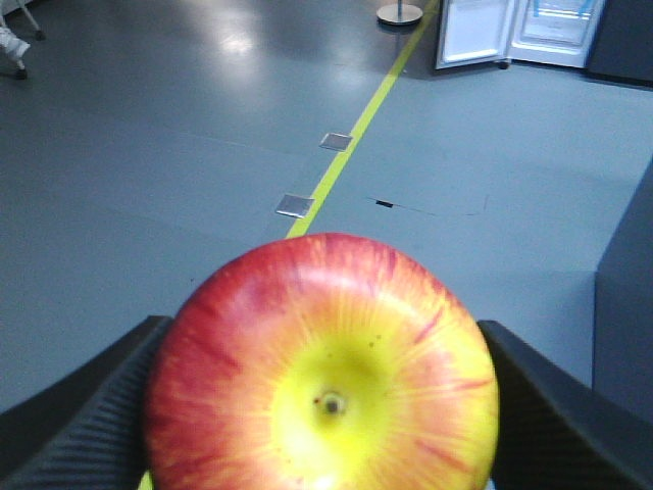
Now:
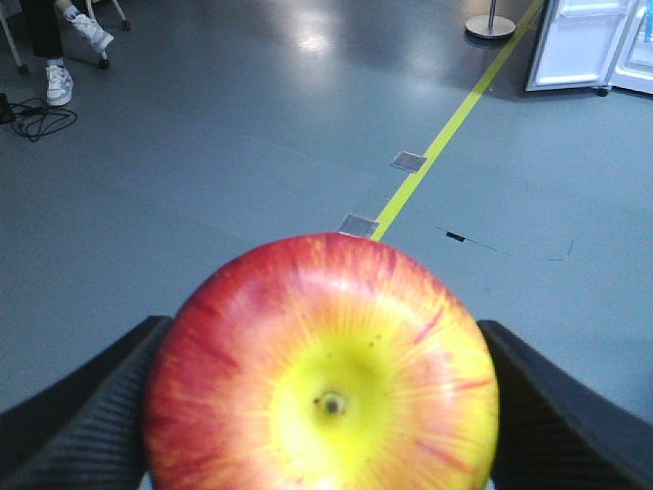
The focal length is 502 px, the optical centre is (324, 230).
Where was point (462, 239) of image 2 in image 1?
[391, 205]
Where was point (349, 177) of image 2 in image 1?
[281, 160]
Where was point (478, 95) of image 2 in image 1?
[394, 77]
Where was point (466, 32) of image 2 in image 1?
[378, 20]
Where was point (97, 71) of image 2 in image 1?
[14, 82]
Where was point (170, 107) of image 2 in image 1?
[95, 111]
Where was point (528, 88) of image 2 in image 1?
[437, 66]
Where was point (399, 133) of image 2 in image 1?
[325, 116]
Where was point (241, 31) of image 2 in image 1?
[160, 32]
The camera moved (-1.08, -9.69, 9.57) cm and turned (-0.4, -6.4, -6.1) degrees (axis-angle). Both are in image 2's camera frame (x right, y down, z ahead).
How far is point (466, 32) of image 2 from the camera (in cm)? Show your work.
Match in image 1: (378, 20)
Lens distortion: small
Corrected for the turn = (378, 20) rotated by (0.4, 6.4, 6.1) degrees = (459, 22)
Disparity in y = 22 - 32 = -10 px
Pixels from centre = 22 - 230 = -208 px
Depth = (focal length * move down - pixels from centre * move ahead) / disparity = (502 * (-9.69) - (-208) * 9.57) / (-10) = (-4864.38 - (-1990.56)) / (-10) = -2873.82 / (-10) = 287.4 cm
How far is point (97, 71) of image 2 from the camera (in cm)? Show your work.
Match in image 1: (14, 82)
Lens distortion: small
Corrected for the turn = (14, 82) rotated by (0.4, 6.4, 6.1) degrees = (102, 59)
Disparity in y = 59 - 71 = -12 px
Pixels from centre = 59 - 230 = -171 px
Depth = (focal length * move down - pixels from centre * move ahead) / disparity = (502 * (-9.69) - (-171) * 9.57) / (-12) = (-4864.38 - (-1636.47)) / (-12) = -3227.91 / (-12) = 269.0 cm
